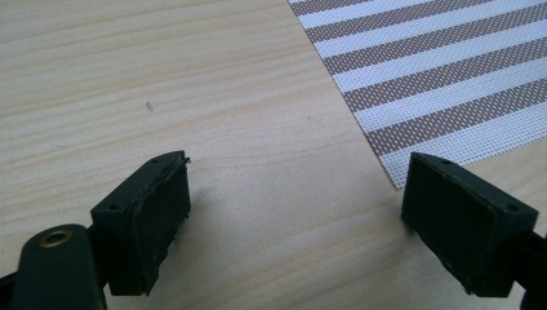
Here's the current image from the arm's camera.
**How far apart are the surface at (97, 155) and the surface at (89, 270) in real space, point to point? Spell it out.**
seventy-three millimetres

**How far apart are the surface at (360, 216) and the surface at (258, 271) in real space, point to point? Spell it out.**
forty millimetres

**Say whether the surface at (89, 270) sits closer to the lens than the surface at (8, 88) does. Reply YES or NO.**
YES

**depth from camera for the surface at (493, 105)
Spell it out.**
one hundred twenty-four millimetres

